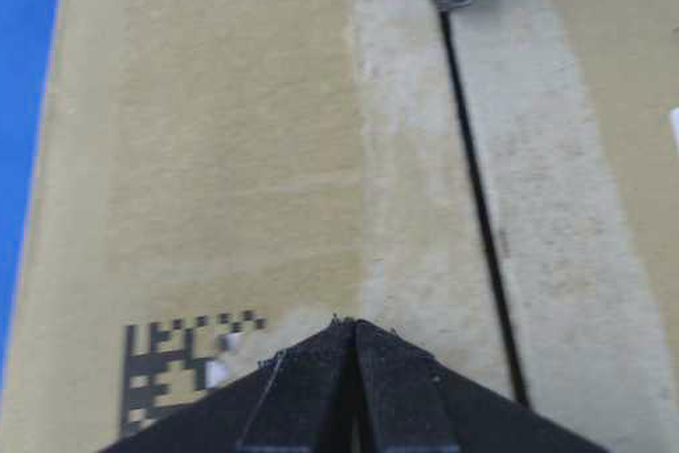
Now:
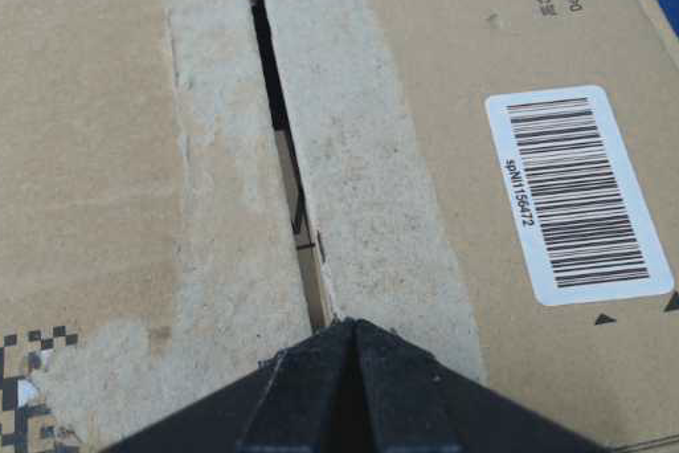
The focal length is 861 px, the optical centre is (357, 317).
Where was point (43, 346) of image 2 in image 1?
[232, 329]
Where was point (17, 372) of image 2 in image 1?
[208, 353]
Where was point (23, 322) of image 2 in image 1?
[213, 304]
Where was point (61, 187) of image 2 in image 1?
[248, 173]
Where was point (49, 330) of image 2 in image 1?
[239, 313]
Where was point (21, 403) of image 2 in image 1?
[211, 383]
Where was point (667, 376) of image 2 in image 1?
out of view
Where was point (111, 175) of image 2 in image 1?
[297, 163]
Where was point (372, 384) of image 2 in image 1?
on the gripper
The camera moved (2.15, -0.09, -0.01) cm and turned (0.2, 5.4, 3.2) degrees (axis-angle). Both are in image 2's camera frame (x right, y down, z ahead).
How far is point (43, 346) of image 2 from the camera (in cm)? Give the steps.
In image 1: (232, 329)
Lens distortion: small
With the camera's turn undone = (232, 329) rotated by (-0.2, -5.4, -3.2) degrees = (149, 342)
Disparity in x = 149 − 43 = 106 px
Pixels from centre = 149 − 357 = -208 px
Depth = (focal length × move right − pixels from centre × move ahead) ÷ disparity = (861 × 2.15 − (-208) × (-0.01)) ÷ 106 = (1851.15 − 2.08) ÷ 106 = 1849.07 ÷ 106 = 17.4 cm
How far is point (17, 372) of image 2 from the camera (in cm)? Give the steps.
In image 1: (208, 353)
Lens distortion: small
With the camera's turn undone = (208, 353) rotated by (-0.2, -5.4, -3.2) degrees = (125, 368)
Disparity in x = 125 − 17 = 108 px
Pixels from centre = 125 − 357 = -232 px
Depth = (focal length × move right − pixels from centre × move ahead) ÷ disparity = (861 × 2.15 − (-232) × (-0.01)) ÷ 108 = (1851.15 − 2.32) ÷ 108 = 1848.83 ÷ 108 = 17.1 cm
